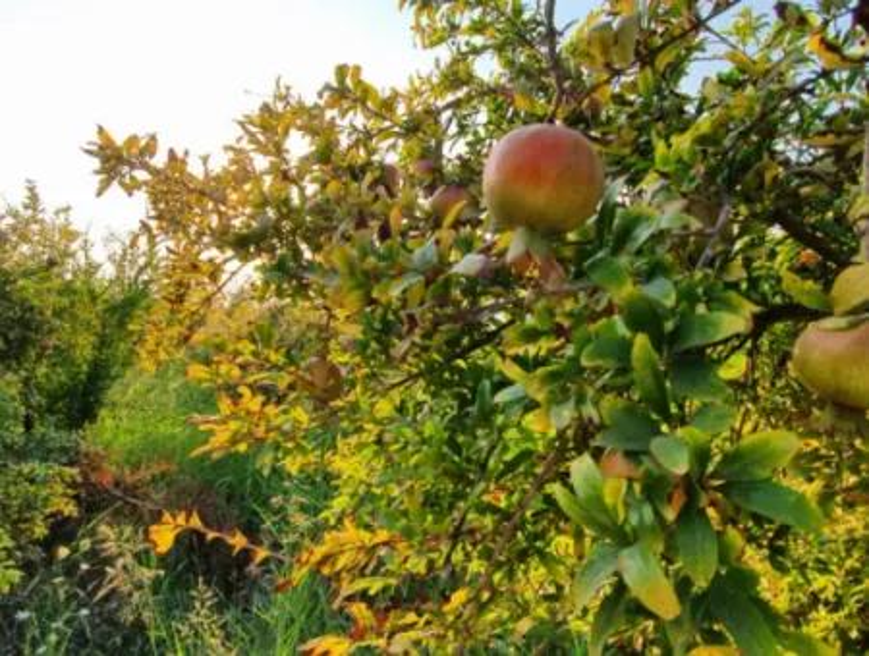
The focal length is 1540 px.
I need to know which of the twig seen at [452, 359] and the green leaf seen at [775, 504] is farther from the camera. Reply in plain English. The twig is further away.
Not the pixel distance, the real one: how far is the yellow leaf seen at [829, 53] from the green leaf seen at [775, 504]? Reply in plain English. My estimate is 39.5 cm.
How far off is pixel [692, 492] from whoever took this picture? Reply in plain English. Approximately 81.8 cm.
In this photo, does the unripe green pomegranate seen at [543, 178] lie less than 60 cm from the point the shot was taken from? No.
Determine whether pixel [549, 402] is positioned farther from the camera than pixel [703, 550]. Yes.
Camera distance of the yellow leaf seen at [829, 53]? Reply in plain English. Its depth is about 106.8 cm.
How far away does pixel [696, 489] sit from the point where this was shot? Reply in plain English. 81.6 cm.
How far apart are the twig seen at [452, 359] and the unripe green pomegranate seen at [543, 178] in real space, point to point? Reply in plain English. Straight line: 34.7 cm.
